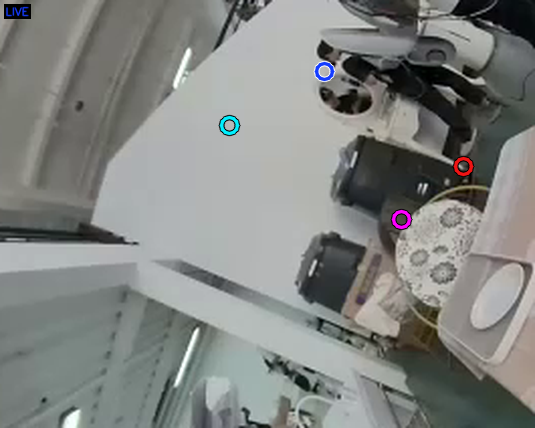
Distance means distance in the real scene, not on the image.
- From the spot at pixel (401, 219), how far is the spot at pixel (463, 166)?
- About 0.84 m.
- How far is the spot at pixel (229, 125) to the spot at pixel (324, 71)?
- About 1.11 m.
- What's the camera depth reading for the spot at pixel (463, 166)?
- About 2.31 m.
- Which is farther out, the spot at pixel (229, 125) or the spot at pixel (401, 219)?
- The spot at pixel (229, 125).
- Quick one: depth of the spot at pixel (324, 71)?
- About 3.14 m.
